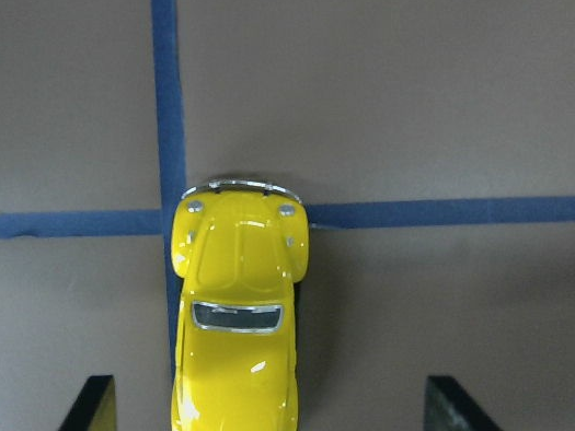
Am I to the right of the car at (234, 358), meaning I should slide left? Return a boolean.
true

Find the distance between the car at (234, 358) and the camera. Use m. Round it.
0.16

